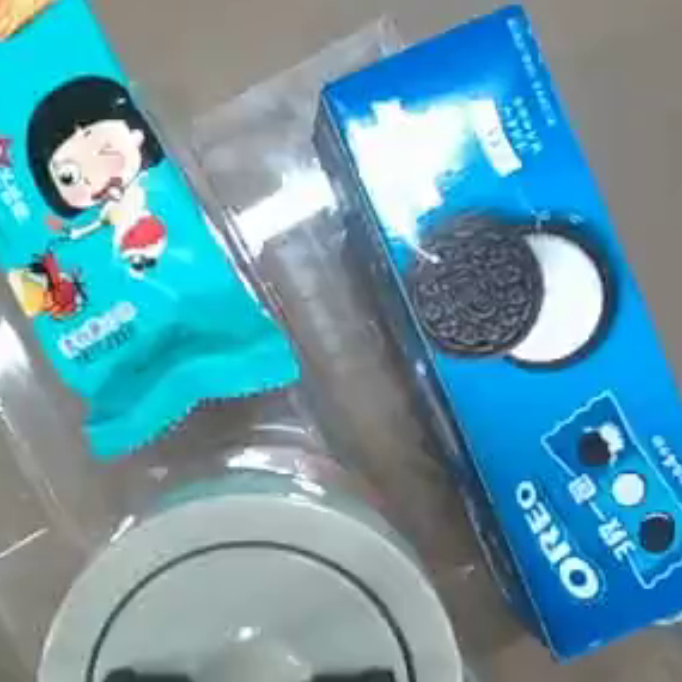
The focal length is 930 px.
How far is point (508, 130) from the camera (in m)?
0.25
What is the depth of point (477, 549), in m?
0.35
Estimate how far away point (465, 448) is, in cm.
26.3
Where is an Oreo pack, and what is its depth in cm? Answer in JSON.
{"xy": [484, 238], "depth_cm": 25.4}
